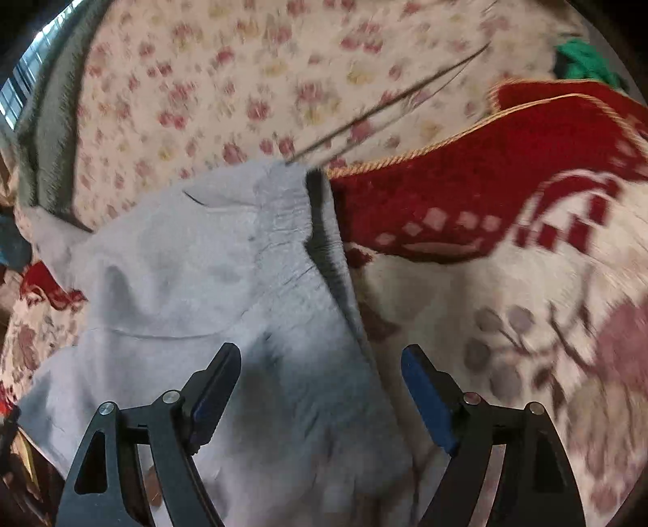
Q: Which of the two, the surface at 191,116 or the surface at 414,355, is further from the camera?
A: the surface at 191,116
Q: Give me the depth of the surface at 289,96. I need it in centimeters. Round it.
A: 22 centimetres
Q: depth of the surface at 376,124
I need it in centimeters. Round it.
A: 23 centimetres
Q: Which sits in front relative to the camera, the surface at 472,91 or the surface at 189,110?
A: the surface at 472,91
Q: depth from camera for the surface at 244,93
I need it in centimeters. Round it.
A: 22 centimetres
